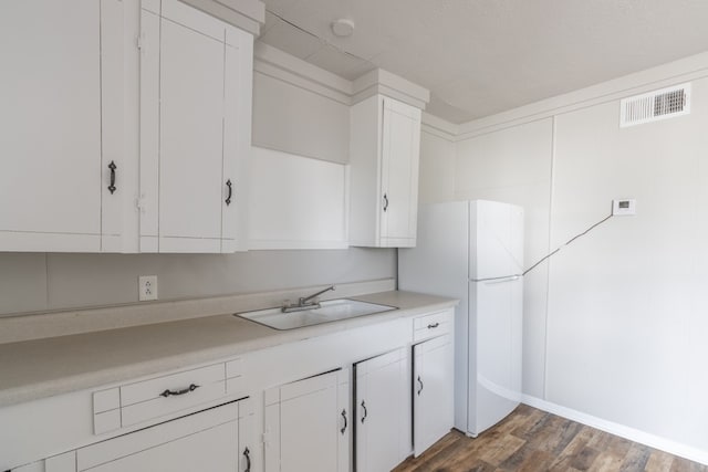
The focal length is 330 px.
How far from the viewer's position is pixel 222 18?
150 cm

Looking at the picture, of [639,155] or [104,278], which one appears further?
[639,155]

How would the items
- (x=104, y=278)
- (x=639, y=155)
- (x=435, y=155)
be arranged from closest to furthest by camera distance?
(x=104, y=278)
(x=639, y=155)
(x=435, y=155)

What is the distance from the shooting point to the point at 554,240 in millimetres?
2592

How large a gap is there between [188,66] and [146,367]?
1.19m

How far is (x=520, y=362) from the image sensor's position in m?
2.62

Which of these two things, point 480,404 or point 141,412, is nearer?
point 141,412

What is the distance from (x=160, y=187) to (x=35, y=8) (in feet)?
2.19

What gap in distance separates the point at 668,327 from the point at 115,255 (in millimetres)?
3151

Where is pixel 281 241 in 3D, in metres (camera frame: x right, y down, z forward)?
(-0.45, 0.03, 2.07)

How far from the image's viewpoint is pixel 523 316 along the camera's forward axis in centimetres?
275

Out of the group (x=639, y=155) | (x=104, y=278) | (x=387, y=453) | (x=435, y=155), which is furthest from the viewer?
(x=435, y=155)

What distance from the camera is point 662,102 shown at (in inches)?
84.2

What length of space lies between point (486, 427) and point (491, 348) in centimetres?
53

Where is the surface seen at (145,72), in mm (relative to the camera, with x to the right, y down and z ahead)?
(-818, -642, 1305)

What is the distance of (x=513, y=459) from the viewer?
2016mm

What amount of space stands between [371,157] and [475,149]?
135 cm

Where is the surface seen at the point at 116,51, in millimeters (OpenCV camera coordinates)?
(-888, -691, 1244)

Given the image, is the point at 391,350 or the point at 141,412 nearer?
the point at 141,412

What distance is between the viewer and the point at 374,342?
1.78 metres

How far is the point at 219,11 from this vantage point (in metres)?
1.48

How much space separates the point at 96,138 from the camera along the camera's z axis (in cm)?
121

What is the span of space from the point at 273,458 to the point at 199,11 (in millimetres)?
1933
